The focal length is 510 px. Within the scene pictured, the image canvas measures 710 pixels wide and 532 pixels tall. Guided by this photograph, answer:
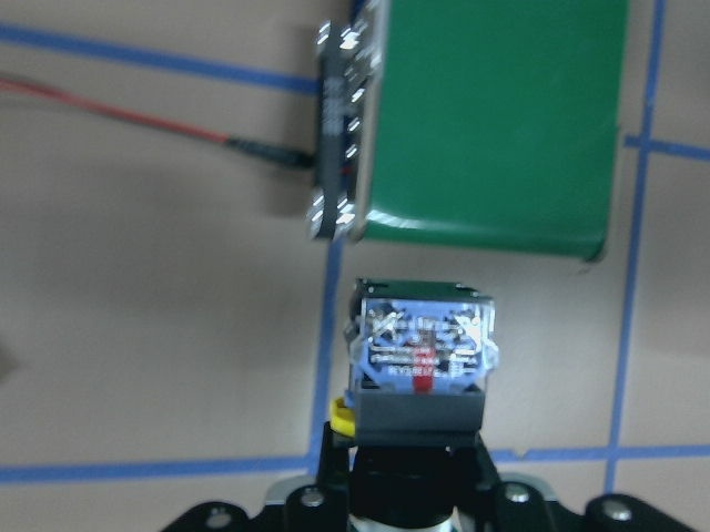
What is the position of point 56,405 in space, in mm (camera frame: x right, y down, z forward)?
(-175, 79, 297)

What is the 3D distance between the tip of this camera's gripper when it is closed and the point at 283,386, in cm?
18.3

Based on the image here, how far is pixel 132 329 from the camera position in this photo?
307 mm

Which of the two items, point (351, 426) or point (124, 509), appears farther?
point (124, 509)

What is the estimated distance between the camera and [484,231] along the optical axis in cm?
28.7

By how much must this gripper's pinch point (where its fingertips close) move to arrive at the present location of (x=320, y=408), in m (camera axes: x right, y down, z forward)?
(-0.037, 0.035, 0.179)

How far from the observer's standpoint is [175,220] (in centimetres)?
31.1

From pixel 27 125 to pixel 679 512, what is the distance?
55.2cm

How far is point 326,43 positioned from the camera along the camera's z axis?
28.9 cm

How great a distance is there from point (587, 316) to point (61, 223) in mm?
364

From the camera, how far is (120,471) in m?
0.308

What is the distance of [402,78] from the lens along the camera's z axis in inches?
10.64

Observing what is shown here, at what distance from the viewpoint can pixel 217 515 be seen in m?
0.104

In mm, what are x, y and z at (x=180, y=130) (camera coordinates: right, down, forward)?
(-107, -83, 310)

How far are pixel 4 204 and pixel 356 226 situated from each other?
0.198m

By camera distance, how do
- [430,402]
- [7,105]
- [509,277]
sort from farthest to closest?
[509,277] → [7,105] → [430,402]

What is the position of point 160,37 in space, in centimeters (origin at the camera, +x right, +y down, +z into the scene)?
(-11.7, -13.7, 30.5)

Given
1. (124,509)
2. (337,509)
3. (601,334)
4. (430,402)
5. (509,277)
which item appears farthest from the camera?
(601,334)

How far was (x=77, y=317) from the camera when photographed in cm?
29.9

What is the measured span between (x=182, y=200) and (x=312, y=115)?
9.7 centimetres

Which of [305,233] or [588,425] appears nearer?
[305,233]

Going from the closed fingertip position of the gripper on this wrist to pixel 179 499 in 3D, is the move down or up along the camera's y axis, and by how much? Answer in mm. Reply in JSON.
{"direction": "down", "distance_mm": 85}

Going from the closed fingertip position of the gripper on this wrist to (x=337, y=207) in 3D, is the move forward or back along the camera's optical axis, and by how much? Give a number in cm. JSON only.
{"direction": "forward", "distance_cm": 10.6}

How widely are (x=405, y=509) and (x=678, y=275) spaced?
38.0cm

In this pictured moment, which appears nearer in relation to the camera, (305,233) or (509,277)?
(305,233)

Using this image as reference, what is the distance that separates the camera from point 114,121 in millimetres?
300

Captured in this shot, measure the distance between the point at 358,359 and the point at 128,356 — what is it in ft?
0.729
